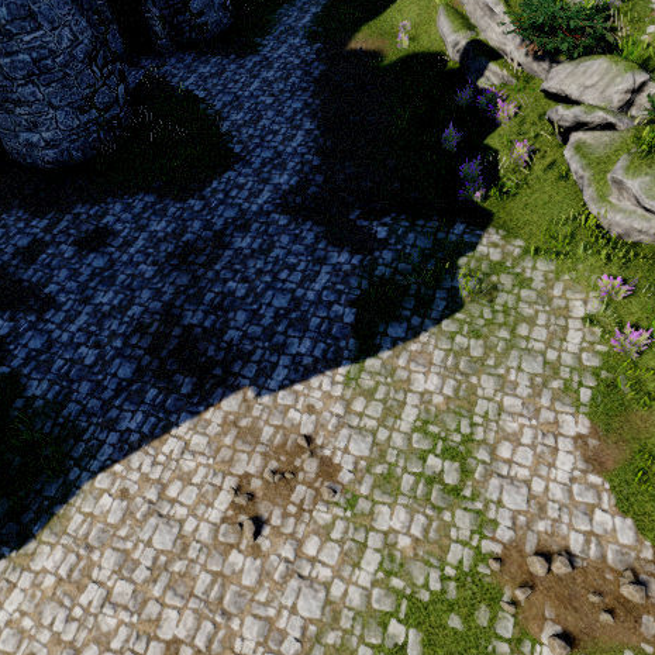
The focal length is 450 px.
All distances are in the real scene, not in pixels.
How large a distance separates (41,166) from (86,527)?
41.1 feet

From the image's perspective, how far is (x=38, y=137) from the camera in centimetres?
1394

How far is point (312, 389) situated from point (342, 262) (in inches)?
140

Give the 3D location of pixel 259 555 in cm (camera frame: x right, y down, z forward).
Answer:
(-120, 393, 763)

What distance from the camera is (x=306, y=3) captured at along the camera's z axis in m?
20.5

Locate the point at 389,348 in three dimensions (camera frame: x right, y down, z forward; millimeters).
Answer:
(1275, 464, 9863)

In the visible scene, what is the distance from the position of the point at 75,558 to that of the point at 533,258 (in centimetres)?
1146

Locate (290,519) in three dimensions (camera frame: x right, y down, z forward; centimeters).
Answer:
(-69, 341, 796)

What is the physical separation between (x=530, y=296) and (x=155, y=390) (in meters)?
8.56

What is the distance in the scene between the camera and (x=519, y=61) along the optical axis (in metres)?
14.2

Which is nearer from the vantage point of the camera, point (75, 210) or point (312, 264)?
point (312, 264)

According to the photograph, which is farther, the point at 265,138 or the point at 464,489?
the point at 265,138

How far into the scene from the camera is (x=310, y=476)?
8362mm

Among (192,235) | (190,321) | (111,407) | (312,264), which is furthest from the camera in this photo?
(192,235)

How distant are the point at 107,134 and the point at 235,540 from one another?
13933 mm

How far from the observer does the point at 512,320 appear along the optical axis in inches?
402

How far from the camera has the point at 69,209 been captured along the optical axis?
43.7 feet

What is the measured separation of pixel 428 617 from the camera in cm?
716

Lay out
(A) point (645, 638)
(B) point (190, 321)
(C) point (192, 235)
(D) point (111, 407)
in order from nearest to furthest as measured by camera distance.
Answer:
(A) point (645, 638)
(D) point (111, 407)
(B) point (190, 321)
(C) point (192, 235)

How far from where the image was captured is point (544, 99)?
44.6 ft

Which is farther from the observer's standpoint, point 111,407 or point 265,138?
point 265,138

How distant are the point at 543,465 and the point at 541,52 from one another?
1152 centimetres

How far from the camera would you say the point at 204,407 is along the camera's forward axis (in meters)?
9.20
